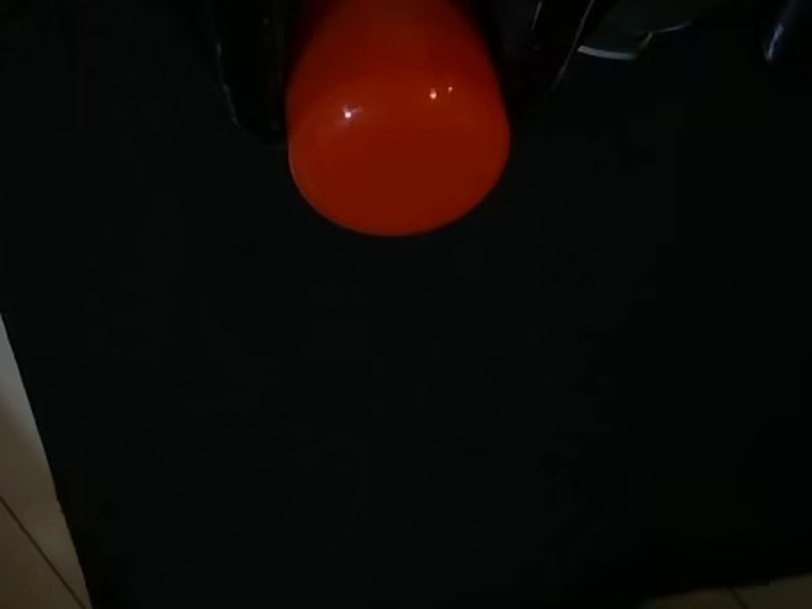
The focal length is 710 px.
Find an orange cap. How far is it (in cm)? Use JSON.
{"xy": [394, 104], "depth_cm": 7.0}
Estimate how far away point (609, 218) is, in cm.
63.5
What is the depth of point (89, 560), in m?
0.77
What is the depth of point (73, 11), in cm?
66.7
